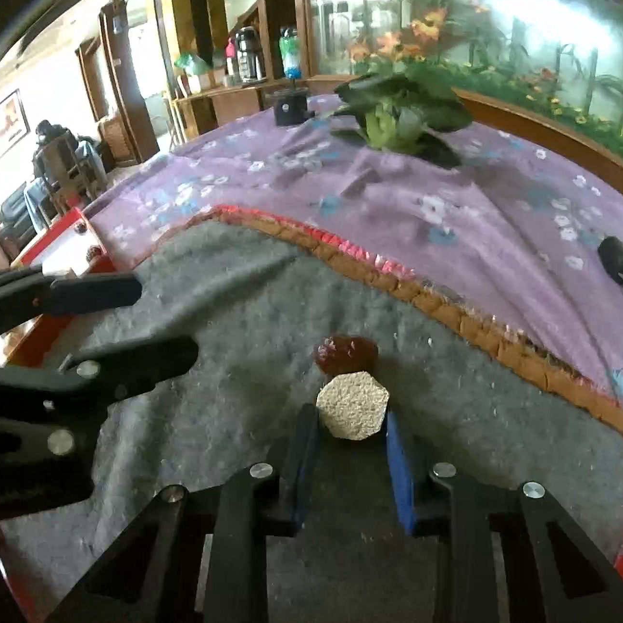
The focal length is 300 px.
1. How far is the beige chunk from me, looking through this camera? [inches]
4.6 inches
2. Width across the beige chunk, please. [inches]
1.1 inches
